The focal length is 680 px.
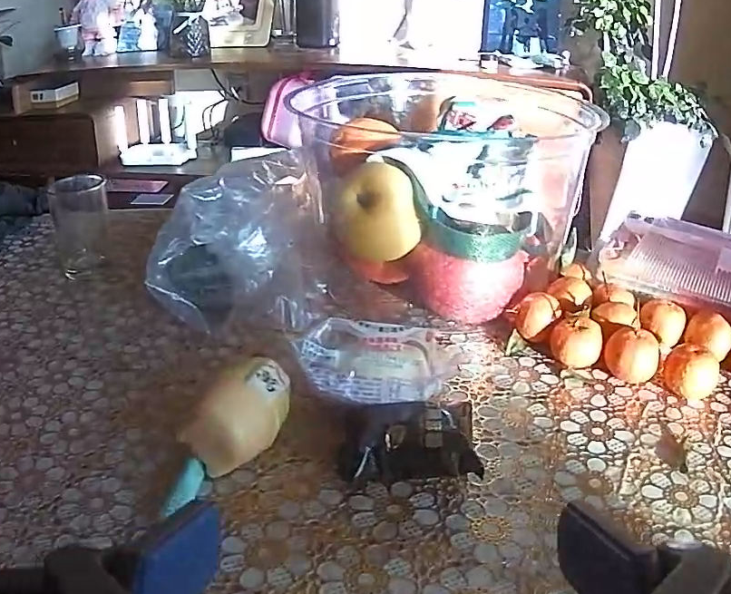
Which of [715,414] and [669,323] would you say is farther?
[669,323]

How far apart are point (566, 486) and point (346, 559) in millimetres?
121

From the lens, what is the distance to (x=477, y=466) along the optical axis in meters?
0.315

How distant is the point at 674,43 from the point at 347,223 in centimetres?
136.7

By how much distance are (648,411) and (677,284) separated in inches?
4.15

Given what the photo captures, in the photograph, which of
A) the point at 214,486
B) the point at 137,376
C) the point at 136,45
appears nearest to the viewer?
the point at 214,486

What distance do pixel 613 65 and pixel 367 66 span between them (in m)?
0.591

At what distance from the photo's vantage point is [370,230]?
1.459ft

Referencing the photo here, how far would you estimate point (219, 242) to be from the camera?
1.463 feet

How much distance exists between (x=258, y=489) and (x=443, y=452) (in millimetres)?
94

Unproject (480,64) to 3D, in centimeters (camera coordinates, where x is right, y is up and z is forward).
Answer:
(27.4, 57.1, 157.1)

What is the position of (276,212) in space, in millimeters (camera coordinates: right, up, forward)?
(-63, 59, 470)

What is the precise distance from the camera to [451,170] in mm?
458

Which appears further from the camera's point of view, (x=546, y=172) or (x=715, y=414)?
(x=546, y=172)

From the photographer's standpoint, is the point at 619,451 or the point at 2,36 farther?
the point at 2,36

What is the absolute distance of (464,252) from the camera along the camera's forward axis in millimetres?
443

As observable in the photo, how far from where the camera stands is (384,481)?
334 millimetres

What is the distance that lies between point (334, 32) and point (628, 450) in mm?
1695

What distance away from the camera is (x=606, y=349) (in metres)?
0.416

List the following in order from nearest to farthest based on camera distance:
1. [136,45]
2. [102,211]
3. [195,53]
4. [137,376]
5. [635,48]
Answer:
[137,376]
[102,211]
[635,48]
[195,53]
[136,45]

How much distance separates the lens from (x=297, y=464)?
0.346m

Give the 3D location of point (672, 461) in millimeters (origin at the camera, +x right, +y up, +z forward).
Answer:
(171, -89, 342)

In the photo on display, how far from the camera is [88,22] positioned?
1958 mm
